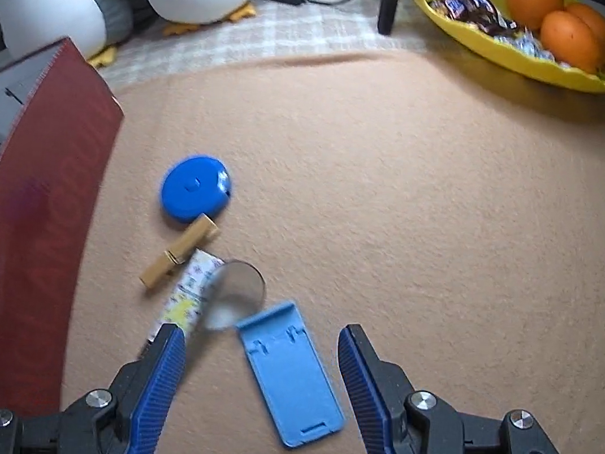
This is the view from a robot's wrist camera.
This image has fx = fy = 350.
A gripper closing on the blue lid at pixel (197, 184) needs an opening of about 5.0cm.
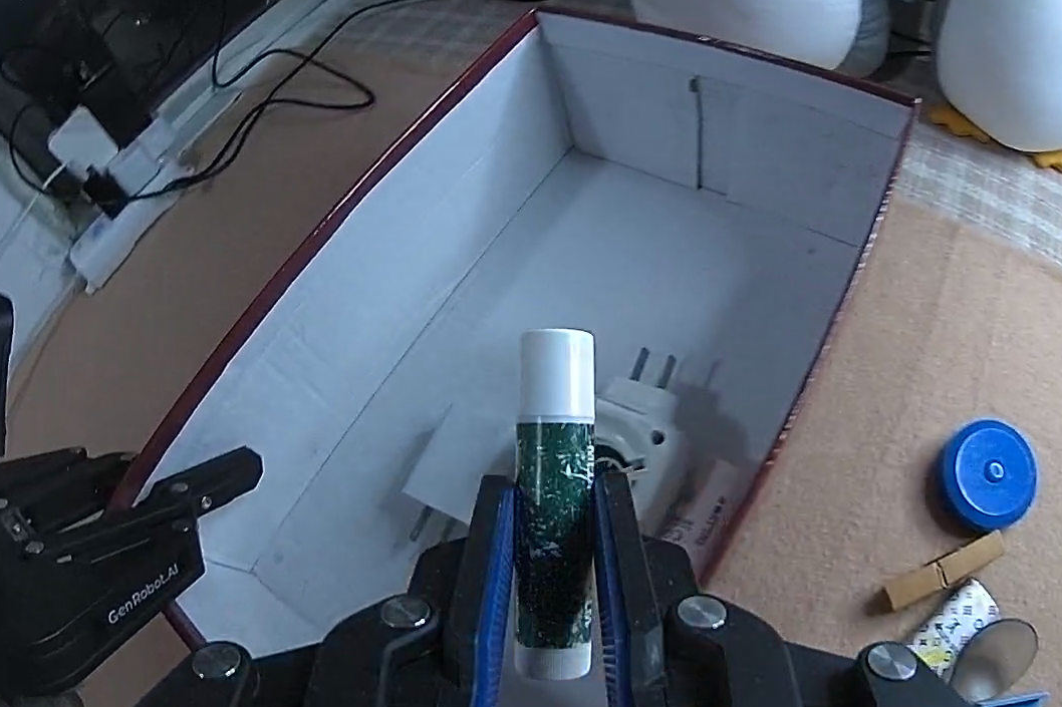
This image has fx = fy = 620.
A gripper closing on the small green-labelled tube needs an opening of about 1.4cm.
